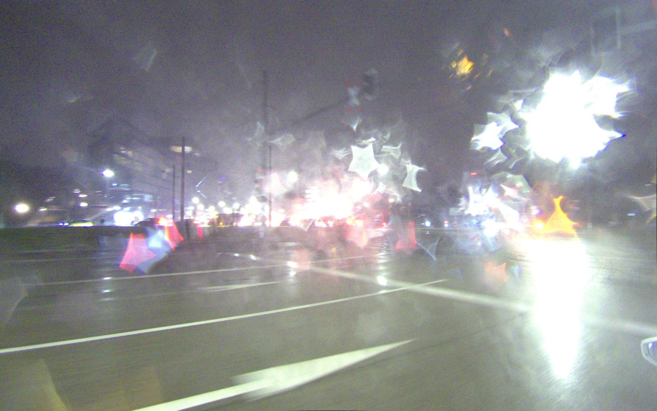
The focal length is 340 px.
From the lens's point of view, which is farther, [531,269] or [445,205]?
[445,205]

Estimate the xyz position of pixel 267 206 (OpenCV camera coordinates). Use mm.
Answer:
(-3330, -97, 17653)

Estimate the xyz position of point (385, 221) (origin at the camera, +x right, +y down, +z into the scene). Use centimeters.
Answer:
(943, 221, 5827)

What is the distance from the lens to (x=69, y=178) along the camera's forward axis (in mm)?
61062

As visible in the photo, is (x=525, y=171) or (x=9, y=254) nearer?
(x=9, y=254)

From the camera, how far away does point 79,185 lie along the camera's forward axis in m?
62.3

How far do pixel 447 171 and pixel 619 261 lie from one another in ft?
119

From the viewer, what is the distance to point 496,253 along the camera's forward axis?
1287 centimetres

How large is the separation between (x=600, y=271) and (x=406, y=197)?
4375 cm

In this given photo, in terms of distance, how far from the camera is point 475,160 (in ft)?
147

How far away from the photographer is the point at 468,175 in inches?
1783

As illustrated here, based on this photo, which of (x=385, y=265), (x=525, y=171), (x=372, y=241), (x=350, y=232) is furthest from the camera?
(x=525, y=171)

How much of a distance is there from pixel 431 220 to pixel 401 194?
734 cm

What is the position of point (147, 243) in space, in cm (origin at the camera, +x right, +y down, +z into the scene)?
(-739, 136, 1360)

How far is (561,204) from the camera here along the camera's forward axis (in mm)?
46773

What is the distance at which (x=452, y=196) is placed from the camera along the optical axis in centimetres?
4610

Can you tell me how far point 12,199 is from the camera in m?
53.6

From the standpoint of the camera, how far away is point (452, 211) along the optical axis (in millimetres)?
46133

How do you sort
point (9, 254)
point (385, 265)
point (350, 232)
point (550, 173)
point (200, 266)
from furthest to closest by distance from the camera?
point (550, 173) → point (350, 232) → point (9, 254) → point (385, 265) → point (200, 266)

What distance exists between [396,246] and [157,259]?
30.9 feet

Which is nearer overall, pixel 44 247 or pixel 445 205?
pixel 44 247

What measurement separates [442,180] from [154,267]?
42.9 m

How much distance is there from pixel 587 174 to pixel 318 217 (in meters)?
32.1
